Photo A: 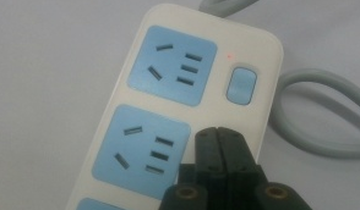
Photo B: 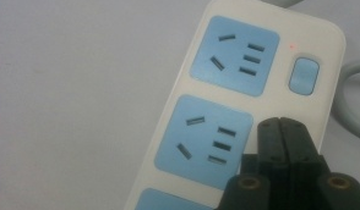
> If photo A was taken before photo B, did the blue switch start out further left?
Yes
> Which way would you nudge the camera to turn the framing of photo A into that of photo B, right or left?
Left
